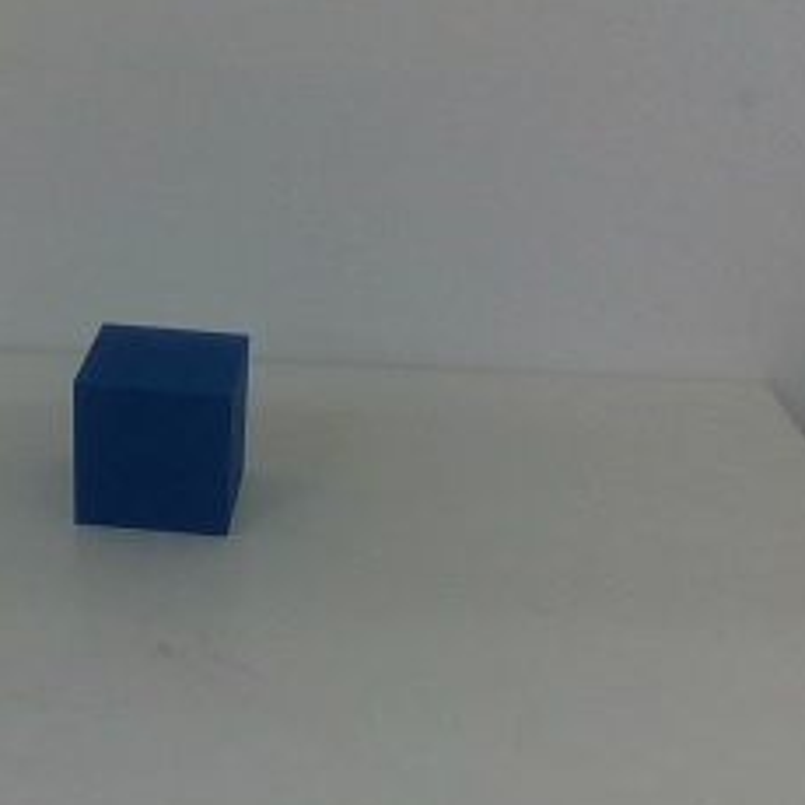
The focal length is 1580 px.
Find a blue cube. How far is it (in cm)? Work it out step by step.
Location: (162, 376)
Edges: (150, 526), (166, 330)
Apparent size = √((166 − 150)² + (526 − 330)²) = 197 px
Real size ≈ 6.5 cm
Depth = focal length × real size / apparent size = 1580 × 6.5 / 197 = 52.1 cm
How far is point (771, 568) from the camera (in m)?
0.51
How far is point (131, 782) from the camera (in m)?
0.40
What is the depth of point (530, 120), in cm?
59.5
